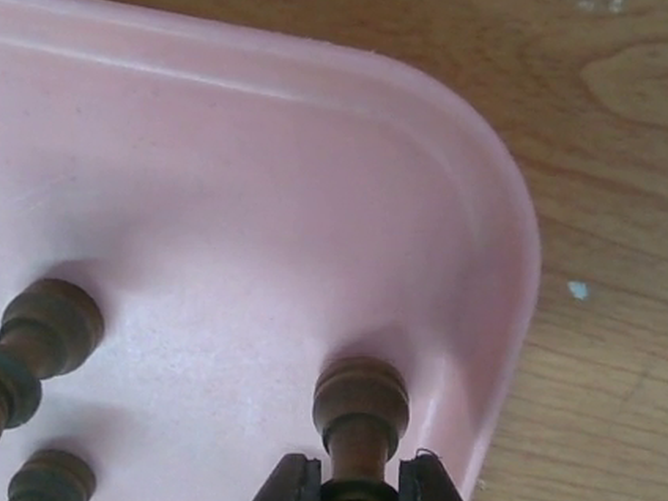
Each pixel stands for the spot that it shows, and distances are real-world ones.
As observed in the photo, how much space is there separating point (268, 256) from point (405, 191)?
27 mm

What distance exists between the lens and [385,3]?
0.321 feet

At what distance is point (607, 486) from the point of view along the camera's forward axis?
4.89 inches

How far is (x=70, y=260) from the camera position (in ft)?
0.38

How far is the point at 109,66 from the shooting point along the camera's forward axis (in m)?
0.10

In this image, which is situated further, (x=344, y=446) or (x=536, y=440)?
(x=536, y=440)

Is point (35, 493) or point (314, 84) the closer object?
point (314, 84)

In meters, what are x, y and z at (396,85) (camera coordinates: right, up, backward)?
(0.009, 0.024, -0.092)

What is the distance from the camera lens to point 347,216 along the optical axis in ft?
0.35

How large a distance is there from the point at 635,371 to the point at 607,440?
1.6 centimetres

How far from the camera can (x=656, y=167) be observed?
102 mm

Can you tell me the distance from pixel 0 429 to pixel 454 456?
0.08 m

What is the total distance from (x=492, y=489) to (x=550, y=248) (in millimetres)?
54

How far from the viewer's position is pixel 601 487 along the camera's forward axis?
4.91 inches

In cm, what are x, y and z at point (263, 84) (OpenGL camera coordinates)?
(-1.1, 2.7, -10.0)

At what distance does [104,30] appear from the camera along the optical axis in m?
0.10

